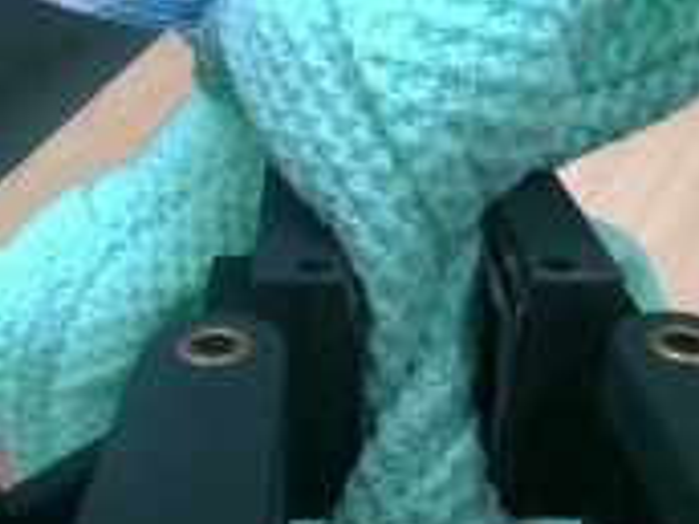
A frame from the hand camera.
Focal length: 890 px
(1) How far is the point at (75, 253) located from the point at (611, 95) in mm? Use a full sentence.
Solution: A straight line from the point at (75, 253) to the point at (611, 95) would be 66 millimetres long.
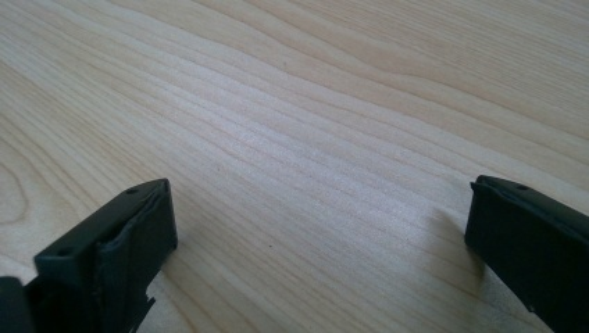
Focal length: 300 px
(2) How far is the point at (174, 27) located from the point at (399, 42) in mm? Use a full sentence.
Solution: A straight line from the point at (174, 27) to the point at (399, 42) would be 104 millimetres long.
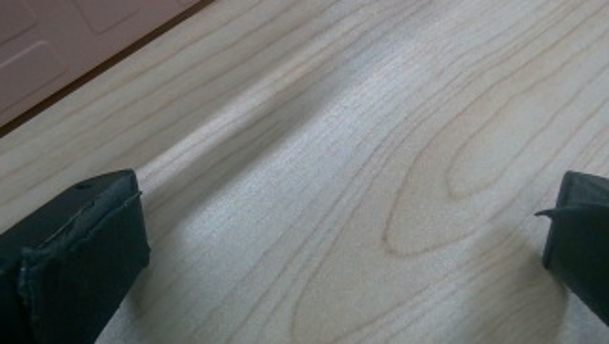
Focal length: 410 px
(3) How far is the point at (144, 142) located from the point at (500, 186) in mm? Use a full sentence.
Solution: A straight line from the point at (144, 142) to the point at (500, 186) would be 93 millimetres long.
